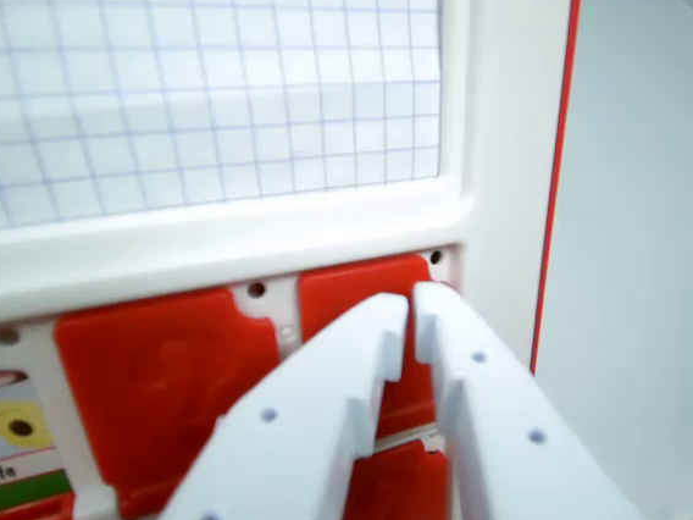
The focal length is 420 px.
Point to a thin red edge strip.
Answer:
(555, 172)

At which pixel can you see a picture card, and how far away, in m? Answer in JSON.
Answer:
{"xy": [6, 441], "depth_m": 0.066}

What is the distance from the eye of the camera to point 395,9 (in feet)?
0.20

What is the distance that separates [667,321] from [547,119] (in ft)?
0.37

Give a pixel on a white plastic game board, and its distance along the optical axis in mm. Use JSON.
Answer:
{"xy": [216, 239], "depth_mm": 62}

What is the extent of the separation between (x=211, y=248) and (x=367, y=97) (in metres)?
0.03

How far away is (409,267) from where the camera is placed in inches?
2.85

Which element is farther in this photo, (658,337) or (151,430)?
(658,337)

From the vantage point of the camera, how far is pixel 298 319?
2.76 inches

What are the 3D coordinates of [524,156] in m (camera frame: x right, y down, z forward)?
(0.031, -0.018, 0.072)

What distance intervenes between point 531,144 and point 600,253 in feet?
0.24

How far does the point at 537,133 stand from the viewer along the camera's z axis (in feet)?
0.24

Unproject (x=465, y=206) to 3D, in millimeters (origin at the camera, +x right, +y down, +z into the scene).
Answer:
(21, -9, 72)

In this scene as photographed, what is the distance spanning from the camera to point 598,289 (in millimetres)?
129

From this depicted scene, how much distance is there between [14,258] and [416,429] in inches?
2.81

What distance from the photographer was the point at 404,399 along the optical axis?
80mm

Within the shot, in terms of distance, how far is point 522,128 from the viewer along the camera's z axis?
0.232 ft

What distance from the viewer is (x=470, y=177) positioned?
0.07m
